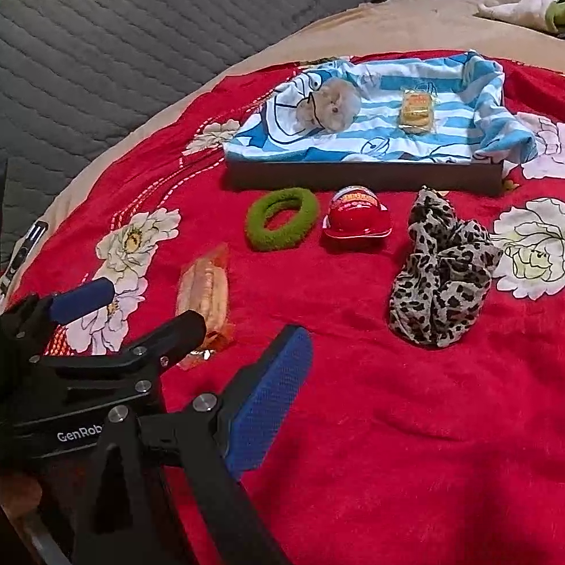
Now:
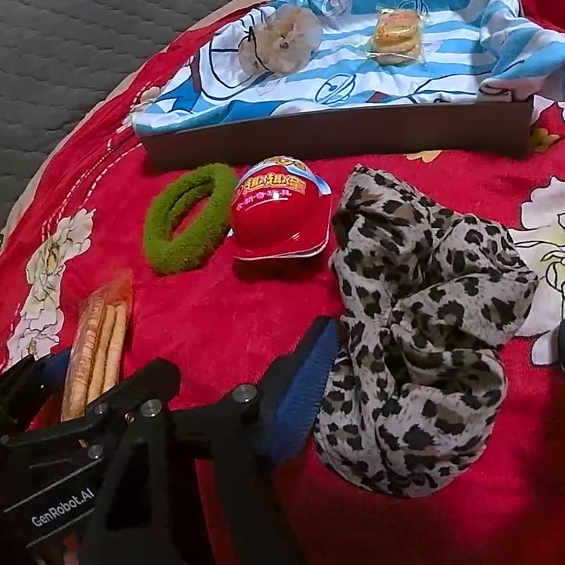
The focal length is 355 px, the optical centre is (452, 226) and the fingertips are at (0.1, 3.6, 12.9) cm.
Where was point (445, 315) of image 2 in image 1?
[465, 255]
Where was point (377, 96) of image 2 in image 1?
[406, 155]
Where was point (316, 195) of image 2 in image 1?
[379, 209]
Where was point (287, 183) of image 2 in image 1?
[368, 199]
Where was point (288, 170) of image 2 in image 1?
[367, 193]
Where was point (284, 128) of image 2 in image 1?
[350, 170]
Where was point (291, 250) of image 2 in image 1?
[372, 233]
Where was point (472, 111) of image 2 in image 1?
[468, 169]
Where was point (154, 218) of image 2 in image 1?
[254, 216]
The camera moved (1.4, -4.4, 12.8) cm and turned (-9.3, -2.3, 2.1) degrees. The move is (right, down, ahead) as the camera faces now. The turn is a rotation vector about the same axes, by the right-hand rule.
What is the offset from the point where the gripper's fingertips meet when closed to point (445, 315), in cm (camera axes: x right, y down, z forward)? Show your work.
Same point in image 1: (465, 255)
Lens distortion: small
Corrected for the turn = (465, 255) rotated by (9.3, 2.3, -2.1) degrees = (479, 196)
Shift in y = 196 - 315 = -119 px
Pixels from centre = 196 - 226 = -30 px
Depth = (focal length × move down - pixels from centre × move ahead) / shift = (355 × (-4.4) - (-30) × 12.8) / (-119) = (-1562 - (-384)) / (-119) = -1178 / (-119) = 9.9 cm
Right of the camera = (x - centre x) × depth / focal length = (445 - 452) × 9.9 / 355 = -0.2 cm
Down from the camera = (y - centre y) × depth / focal length = (315 - 226) × 9.9 / 355 = 2.5 cm
From the fingertips = (right, down, depth) - fingertips = (-0.2, 2.5, 9.9) - (0.1, 3.6, 12.9) = (-0.3, -1.1, -3.0) cm
If I closed now, would that point be between the fingertips? no
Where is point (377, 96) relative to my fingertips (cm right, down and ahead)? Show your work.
Same point in image 1: (406, 155)
Lens distortion: too large to triangulate
Depth ≈ 23.5 cm
Right of the camera ≈ -5.3 cm
Down from the camera ≈ -9.2 cm
From the fingertips = (right, down, depth) - fingertips = (-5.3, -9.2, 23.5) - (0.1, 3.6, 12.9) = (-5.4, -12.8, 10.6) cm
If I closed now, would that point be between the fingertips? no
